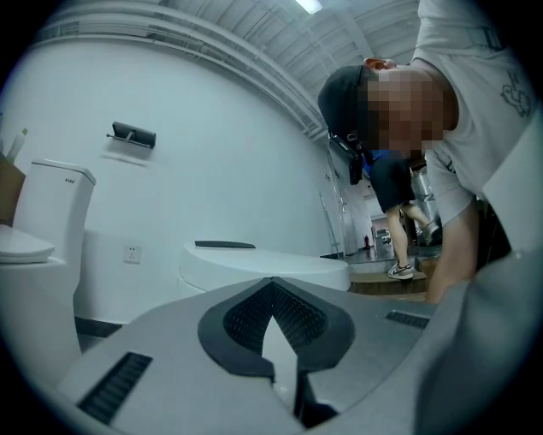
The estimated depth of the surface at (305, 164) from the camera is one hundred seventy-five centimetres.
The distance from the camera to the surface at (224, 134) comes out to ninety-one centimetres.
The segment joining the surface at (305, 164) and the surface at (295, 241) has a length of one hundred sixteen centimetres.
Comparing the surface at (334, 221) and the surface at (295, 241), the more distant object is the surface at (334, 221).
